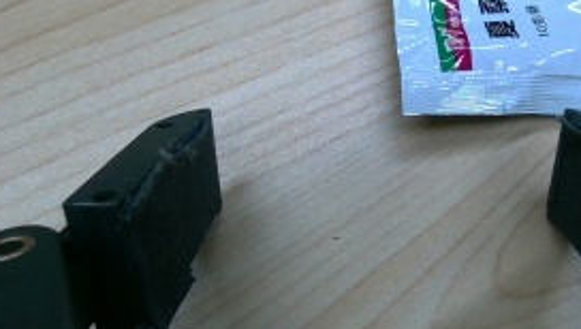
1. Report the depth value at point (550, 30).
approximately 0.103 m
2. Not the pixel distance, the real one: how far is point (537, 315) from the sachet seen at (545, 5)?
approximately 0.073 m
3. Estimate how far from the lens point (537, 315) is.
approximately 0.088 m
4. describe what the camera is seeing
Two black gripper fingers sit over a light wood-grain surface, with a shiny, mostly white printed packet partly in view at the top right.
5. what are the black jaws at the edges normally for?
Gripping and holding objects
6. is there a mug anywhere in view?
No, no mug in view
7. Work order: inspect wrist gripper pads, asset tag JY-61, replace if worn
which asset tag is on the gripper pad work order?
JY-61
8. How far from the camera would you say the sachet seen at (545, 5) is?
approximately 0.106 m
